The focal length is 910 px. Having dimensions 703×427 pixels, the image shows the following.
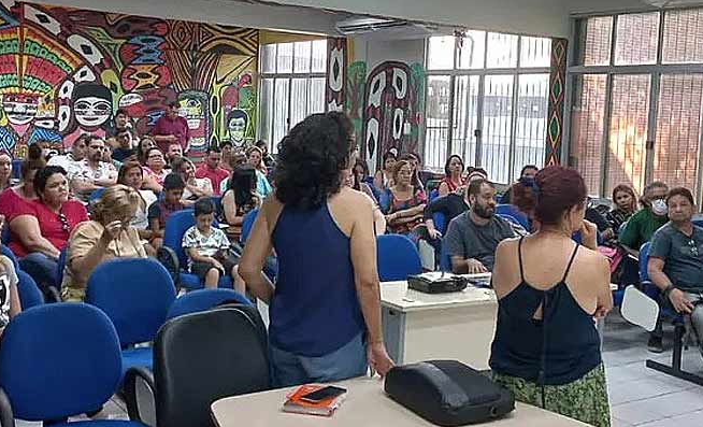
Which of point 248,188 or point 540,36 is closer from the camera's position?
point 248,188

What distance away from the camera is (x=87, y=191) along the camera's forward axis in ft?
30.1

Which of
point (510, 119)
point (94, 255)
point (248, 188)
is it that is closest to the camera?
point (94, 255)

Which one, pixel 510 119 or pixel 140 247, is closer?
pixel 140 247

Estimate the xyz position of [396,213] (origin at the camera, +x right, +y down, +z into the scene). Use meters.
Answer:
(0.39, 0.00, 7.98)

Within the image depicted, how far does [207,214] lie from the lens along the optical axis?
258 inches

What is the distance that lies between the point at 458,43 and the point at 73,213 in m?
7.34

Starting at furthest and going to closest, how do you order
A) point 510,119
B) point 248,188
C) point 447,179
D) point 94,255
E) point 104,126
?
point 104,126 > point 510,119 > point 447,179 > point 248,188 > point 94,255

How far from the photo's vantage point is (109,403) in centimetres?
509

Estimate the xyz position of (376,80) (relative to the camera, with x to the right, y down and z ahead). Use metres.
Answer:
(0.38, -1.97, 13.52)

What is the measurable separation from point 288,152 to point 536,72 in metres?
8.37

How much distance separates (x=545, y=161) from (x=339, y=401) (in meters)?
8.23

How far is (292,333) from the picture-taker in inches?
127

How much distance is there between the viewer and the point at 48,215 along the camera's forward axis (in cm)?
605

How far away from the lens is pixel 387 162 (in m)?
10.9

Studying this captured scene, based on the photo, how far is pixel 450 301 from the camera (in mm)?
4624

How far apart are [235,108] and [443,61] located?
15.7 ft

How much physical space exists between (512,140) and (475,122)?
2.76 ft

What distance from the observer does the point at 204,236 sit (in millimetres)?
6598

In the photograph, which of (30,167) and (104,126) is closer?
(30,167)

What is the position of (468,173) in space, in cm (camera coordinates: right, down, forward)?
(128, -44, 996)

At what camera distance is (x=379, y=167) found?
1336cm

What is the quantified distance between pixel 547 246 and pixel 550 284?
129 mm
